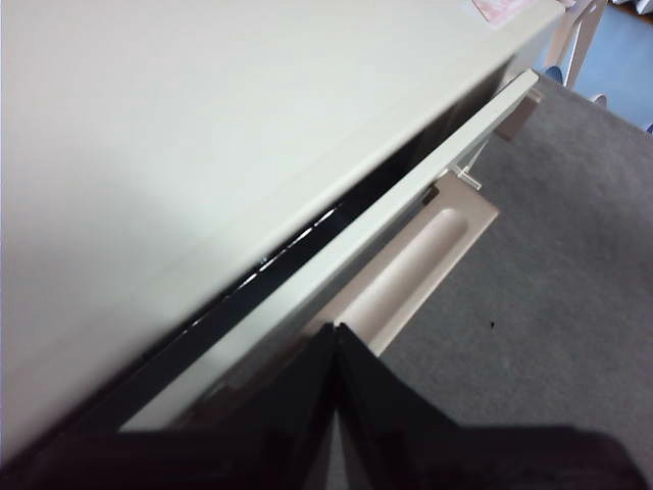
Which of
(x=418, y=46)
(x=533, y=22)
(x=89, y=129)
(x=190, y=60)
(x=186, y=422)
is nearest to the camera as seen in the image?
(x=186, y=422)

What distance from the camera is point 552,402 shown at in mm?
331

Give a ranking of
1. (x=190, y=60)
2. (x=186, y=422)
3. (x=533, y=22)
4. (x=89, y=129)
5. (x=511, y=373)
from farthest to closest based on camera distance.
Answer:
(x=511, y=373) → (x=533, y=22) → (x=190, y=60) → (x=89, y=129) → (x=186, y=422)

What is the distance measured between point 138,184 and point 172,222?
0.054ft

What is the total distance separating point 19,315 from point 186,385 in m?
0.044

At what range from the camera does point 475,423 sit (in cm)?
31.3

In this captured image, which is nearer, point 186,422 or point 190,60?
point 186,422

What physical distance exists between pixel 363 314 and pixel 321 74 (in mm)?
89

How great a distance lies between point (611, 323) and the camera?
1.231 feet

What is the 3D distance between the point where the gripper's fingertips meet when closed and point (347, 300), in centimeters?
2.5

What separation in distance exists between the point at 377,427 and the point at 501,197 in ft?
1.276

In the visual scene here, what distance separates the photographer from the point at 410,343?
33.4 centimetres

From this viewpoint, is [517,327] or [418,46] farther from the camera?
[517,327]

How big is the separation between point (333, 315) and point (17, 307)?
0.082 m

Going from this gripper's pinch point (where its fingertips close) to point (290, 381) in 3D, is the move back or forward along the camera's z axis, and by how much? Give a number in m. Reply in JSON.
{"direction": "back", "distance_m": 0.028}

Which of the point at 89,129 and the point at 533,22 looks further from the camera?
the point at 533,22

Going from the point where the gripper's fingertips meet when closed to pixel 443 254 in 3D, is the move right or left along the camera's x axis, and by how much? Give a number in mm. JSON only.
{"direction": "right", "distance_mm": 37}

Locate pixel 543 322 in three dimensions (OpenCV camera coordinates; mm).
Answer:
(164, 60, 364)

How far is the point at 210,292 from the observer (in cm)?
12.3

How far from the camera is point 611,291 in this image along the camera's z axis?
0.392 metres

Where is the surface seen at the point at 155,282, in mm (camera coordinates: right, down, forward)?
(-46, 10, 121)

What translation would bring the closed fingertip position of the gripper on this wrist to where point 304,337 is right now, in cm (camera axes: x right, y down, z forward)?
(-1.0, -0.2, 1.4)

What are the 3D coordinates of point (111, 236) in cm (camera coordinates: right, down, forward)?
(-6.0, -0.3, 12.5)

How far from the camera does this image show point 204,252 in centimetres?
12.7

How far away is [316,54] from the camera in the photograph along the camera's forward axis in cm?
17.4

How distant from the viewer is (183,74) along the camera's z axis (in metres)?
0.158
